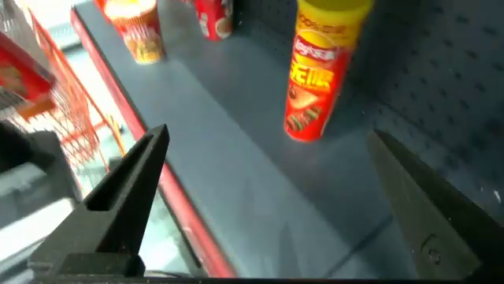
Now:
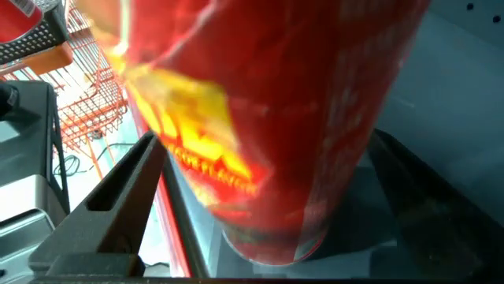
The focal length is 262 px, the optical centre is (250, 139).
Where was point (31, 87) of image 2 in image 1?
[43, 137]
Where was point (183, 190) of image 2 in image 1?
[187, 189]
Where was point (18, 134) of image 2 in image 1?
[45, 172]
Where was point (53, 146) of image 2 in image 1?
[71, 177]
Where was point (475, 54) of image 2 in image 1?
hidden
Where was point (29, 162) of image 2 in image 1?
[60, 190]
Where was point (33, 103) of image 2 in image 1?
[47, 147]
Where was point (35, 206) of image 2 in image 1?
hidden
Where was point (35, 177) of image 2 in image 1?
[68, 199]
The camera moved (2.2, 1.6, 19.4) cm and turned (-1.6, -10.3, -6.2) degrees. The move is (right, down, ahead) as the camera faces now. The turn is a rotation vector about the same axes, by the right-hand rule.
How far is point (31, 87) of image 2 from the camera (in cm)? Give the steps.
Same point in image 1: (43, 137)
Lens distortion: small
With the camera's turn undone = (43, 137) rotated by (1.6, 10.3, 6.2) degrees = (112, 113)
Parallax in x = 112 - 31 = 81 px
Pixels from centre = 112 - 250 = -138 px
Depth = (focal length * move right - pixels from centre * move ahead) / parallax = (262 * 2.2 - (-138) * 19.4) / 81 = (576.4 - (-2677.2)) / 81 = 3253.6 / 81 = 40.2 cm
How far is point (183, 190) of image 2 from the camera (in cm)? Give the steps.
Same point in image 1: (187, 189)
Lens distortion: small
With the camera's turn undone = (187, 189) rotated by (1.6, 10.3, 6.2) degrees = (231, 176)
Parallax in x = 231 - 183 = 48 px
Pixels from centre = 231 - 250 = -19 px
Depth = (focal length * move right - pixels from centre * move ahead) / parallax = (262 * 2.2 - (-19) * 19.4) / 48 = (576.4 - (-368.6)) / 48 = 945 / 48 = 19.7 cm
